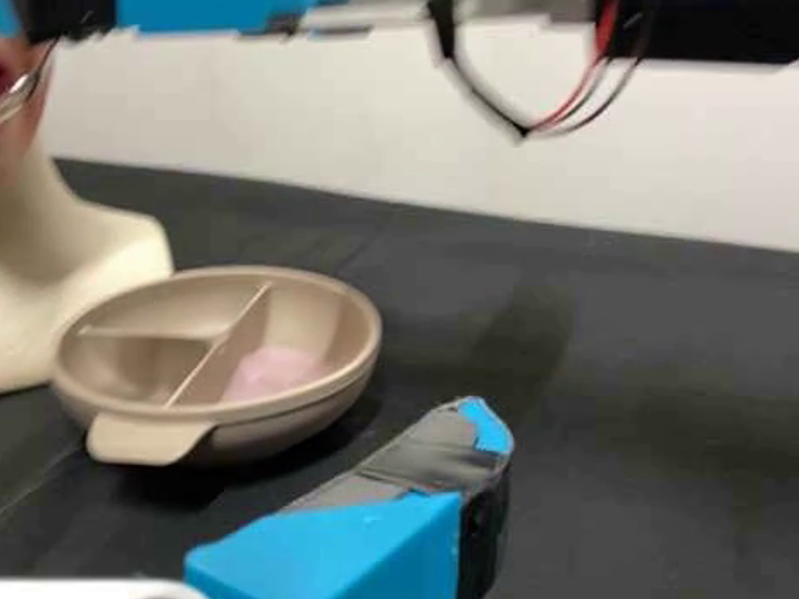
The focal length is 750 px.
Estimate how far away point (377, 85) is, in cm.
69.8
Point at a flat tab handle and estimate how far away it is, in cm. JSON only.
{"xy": [143, 434], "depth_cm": 33.2}
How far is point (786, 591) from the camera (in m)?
0.306
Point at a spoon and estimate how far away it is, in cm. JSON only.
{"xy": [19, 86], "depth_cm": 36.8}
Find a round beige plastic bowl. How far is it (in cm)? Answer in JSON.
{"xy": [291, 419], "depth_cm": 35.3}
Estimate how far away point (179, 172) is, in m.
0.806
